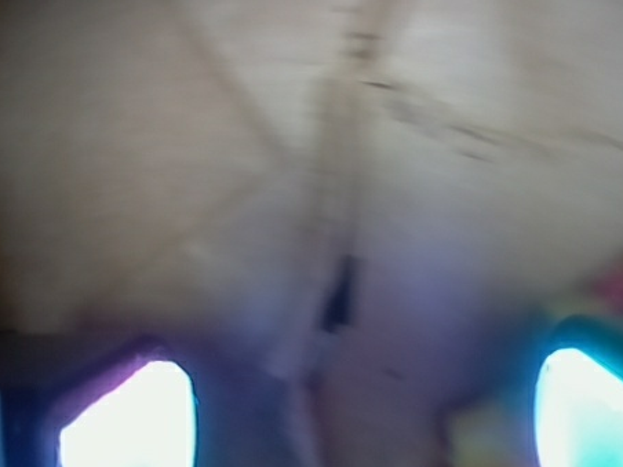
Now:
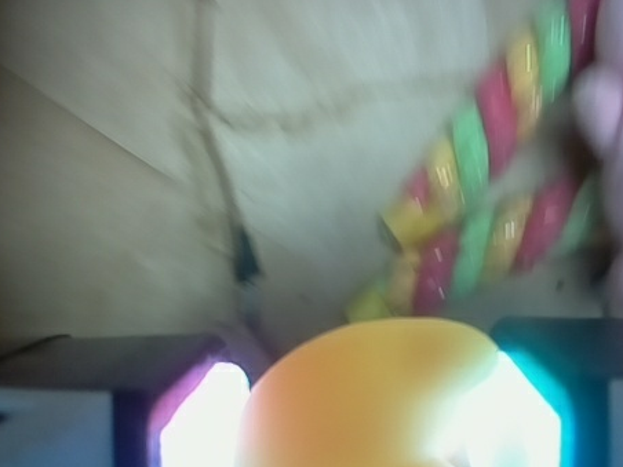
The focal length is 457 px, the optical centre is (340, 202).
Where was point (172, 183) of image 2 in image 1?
[284, 161]
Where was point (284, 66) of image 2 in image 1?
[504, 62]
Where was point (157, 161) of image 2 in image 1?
[275, 122]
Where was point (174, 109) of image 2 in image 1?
[327, 59]
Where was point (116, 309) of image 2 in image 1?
[139, 297]
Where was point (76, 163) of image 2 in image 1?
[159, 80]
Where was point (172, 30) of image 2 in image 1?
out of view
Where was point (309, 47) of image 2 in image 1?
[549, 50]
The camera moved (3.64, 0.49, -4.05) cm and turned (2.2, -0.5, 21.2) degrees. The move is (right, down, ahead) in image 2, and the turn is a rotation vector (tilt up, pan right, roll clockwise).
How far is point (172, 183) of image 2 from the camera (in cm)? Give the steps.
In image 1: (284, 161)
Lens distortion: small
Without the rotation = (284, 161) rotated by (-2.2, 0.5, -21.2) degrees = (280, 200)
Shift in x = 280 − 172 = 108 px
Pixels from centre = 280 − 340 = -60 px
Depth = (focal length × move right − pixels from centre × move ahead) / shift = (457 × 3.64 − (-60) × (-4.05)) / 108 = (1663.48 − 243) / 108 = 1420.48 / 108 = 13.2 cm
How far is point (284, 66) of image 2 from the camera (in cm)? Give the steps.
In image 1: (504, 62)
Lens distortion: small
Without the rotation = (504, 62) rotated by (-2.2, 0.5, -21.2) degrees = (448, 31)
Shift in x = 448 − 284 = 164 px
Pixels from centre = 448 − 340 = 108 px
Depth = (focal length × move right − pixels from centre × move ahead) / shift = (457 × 3.64 − 108 × (-4.05)) / 164 = (1663.48 − (-437.4)) / 164 = 2100.88 / 164 = 12.8 cm
